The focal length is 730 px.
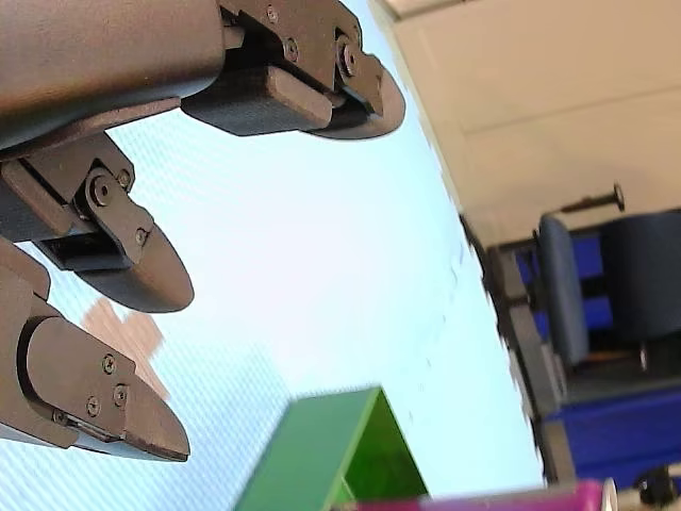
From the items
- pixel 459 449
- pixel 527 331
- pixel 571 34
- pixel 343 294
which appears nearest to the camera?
pixel 343 294

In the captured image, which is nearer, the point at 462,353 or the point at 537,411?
the point at 462,353

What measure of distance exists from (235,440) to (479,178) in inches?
86.80

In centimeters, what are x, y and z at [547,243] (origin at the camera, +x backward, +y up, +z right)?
(-188.9, 13.4, 71.8)

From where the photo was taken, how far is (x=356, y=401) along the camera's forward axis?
31.1cm

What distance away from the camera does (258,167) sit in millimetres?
354

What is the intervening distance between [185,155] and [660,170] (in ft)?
7.280

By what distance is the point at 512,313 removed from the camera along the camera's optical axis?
101.33 inches

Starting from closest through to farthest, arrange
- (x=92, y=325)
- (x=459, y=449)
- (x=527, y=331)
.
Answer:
(x=92, y=325) < (x=459, y=449) < (x=527, y=331)

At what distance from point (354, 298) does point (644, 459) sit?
2.938 metres

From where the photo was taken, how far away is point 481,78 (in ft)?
7.087

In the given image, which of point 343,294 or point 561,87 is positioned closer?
point 343,294

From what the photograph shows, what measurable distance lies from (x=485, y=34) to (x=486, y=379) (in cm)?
176.4

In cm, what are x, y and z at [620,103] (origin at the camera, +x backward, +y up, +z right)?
(-200.9, 60.9, 107.3)

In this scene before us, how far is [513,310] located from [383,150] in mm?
2191

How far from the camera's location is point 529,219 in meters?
2.353

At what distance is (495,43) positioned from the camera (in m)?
2.082

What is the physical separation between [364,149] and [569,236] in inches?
68.83

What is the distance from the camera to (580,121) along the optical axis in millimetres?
2100

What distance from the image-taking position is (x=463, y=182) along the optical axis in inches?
93.70

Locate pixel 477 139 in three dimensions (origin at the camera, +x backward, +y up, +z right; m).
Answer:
(-2.277, 0.503, 0.622)

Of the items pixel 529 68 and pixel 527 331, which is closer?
pixel 529 68

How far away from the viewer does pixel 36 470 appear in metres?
0.203
